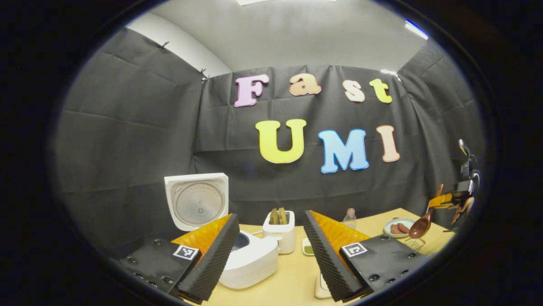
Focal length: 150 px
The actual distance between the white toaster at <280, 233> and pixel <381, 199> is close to 73 cm.
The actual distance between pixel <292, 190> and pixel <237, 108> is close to 72 cm.
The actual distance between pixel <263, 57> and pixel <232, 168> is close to 253 cm.
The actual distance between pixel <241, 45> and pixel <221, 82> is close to 179 cm.
